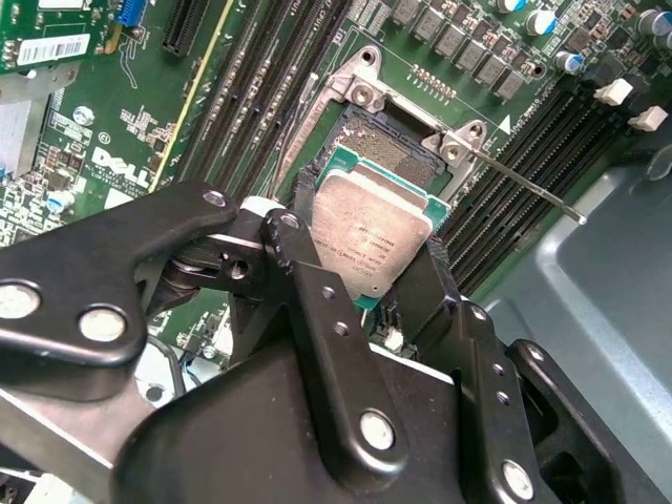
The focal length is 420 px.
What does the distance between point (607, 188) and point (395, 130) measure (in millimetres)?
103

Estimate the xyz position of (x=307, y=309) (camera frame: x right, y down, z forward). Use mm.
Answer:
(-5, 11, 80)

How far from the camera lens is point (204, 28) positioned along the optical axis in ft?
0.53

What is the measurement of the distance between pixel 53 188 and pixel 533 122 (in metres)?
0.22

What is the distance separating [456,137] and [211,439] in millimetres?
158

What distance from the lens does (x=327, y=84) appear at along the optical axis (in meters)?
0.17

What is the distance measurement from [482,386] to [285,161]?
0.13 m

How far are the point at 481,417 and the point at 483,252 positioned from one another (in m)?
0.14

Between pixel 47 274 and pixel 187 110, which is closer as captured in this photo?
pixel 47 274

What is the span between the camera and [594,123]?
0.17 m

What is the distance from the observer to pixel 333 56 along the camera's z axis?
165 millimetres

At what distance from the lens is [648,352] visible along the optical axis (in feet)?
0.47

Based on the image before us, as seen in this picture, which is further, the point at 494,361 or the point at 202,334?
the point at 202,334

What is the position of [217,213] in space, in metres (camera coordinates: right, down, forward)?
(-0.028, -0.009, 0.101)

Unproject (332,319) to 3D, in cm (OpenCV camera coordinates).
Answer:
(0.0, 1.3, 8.0)

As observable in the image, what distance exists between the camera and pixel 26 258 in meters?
0.06

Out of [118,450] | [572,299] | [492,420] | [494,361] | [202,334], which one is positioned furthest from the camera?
[202,334]

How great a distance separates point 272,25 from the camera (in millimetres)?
158

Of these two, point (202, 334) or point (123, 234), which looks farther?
point (202, 334)

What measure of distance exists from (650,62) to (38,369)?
221mm

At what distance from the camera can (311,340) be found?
0.244 feet

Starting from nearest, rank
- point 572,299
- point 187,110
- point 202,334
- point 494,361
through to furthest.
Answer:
1. point 494,361
2. point 187,110
3. point 572,299
4. point 202,334

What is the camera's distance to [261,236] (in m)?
0.11
